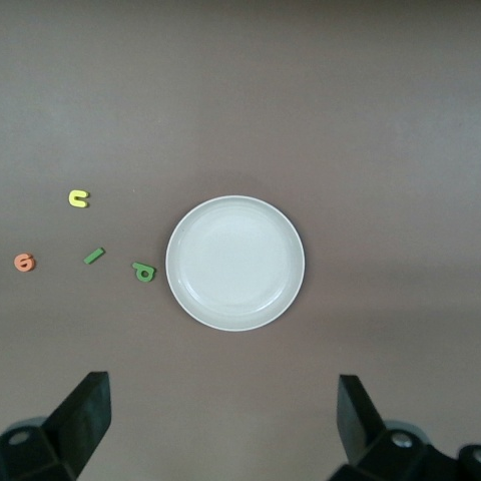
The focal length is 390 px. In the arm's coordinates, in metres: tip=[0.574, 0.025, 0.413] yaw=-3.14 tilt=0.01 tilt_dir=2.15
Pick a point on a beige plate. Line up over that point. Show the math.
Beige plate: at (234, 263)
Spot straight below the gripper: (241, 248)
Gap right in the image: about -0.010 m
Gap up in the image: about -0.022 m
Image right, in the arm's axes = (cos(yaw), sin(yaw)) = (cos(-3.14), sin(-3.14)) = (-1.000, -0.002)
Image up, in the arm's axes = (-sin(yaw), cos(yaw)) = (0.002, -1.000)
Move = gap right * image right + gap up * image up = -0.010 * (-1.000, -0.002) + (-0.022) * (0.002, -1.000) = (0.010, 0.022) m
New position = tip + move = (0.574, 0.025) + (0.010, 0.022) = (0.584, 0.047) m
Distance to move = sqrt(0.010^2 + 0.022^2) = 0.024 m
Lined up before moving (within 0.02 m)? 0.024 >= 0.02, so no
